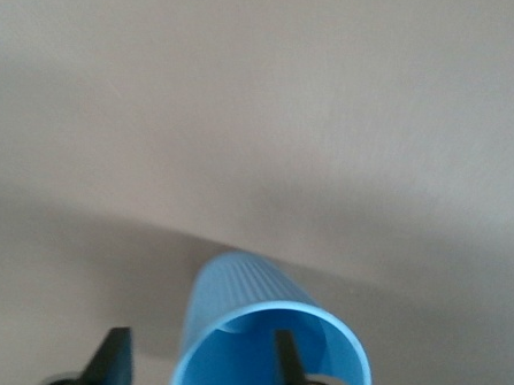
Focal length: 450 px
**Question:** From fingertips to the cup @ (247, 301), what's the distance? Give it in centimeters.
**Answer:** 3.1 centimeters

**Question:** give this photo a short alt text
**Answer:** blue ribbed cup near gripper fingers

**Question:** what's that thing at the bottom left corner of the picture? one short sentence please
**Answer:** it's a black gripper finger, partly cut off by the edge of the picture.

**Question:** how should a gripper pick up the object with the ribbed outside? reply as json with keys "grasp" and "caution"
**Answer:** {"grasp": "put one finger inside the opening and one outside, then pinch the wall near the rim", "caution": "squeeze gently so the wall doesn't bend"}

